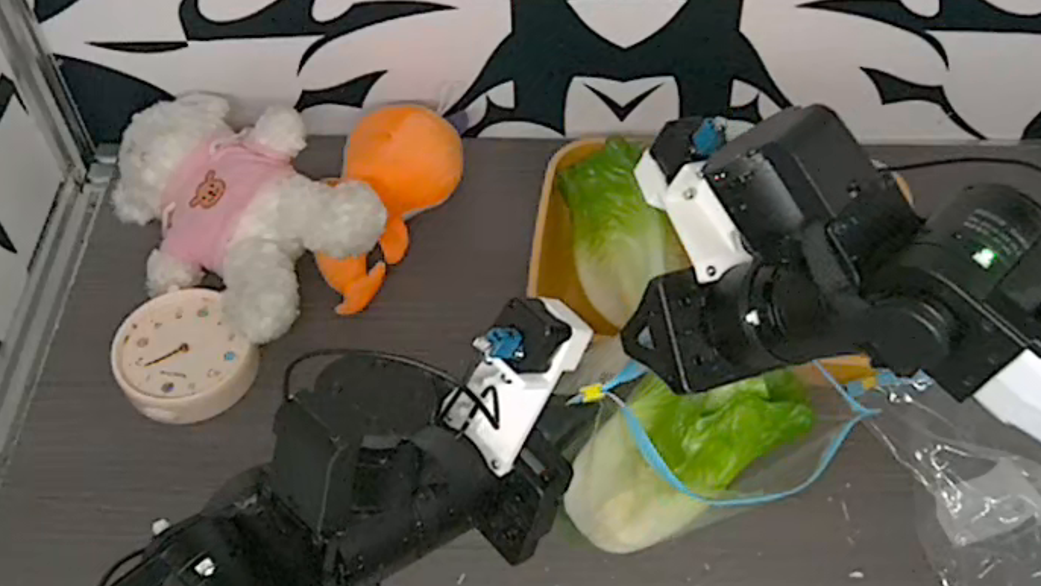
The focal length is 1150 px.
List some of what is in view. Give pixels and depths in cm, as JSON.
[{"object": "white plush toy pink shirt", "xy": [226, 202], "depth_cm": 106.8}, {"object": "small round beige clock", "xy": [178, 357], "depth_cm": 102.0}, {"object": "orange plush toy", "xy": [410, 157], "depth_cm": 111.9}]
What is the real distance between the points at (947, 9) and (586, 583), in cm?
66.8
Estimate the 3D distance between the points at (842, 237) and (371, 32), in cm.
75.9
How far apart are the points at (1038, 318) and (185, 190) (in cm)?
83.6
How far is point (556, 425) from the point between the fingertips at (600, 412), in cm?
6.9
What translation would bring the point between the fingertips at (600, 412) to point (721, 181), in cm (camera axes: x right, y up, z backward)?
5.3, 12.8, 16.6
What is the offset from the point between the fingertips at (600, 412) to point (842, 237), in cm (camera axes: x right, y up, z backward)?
10.4, 10.2, 18.8
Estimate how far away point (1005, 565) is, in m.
0.91
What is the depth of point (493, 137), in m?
1.26
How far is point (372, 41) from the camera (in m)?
1.16
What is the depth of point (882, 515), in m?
0.96
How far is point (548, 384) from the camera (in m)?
0.60
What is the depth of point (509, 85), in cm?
121.4
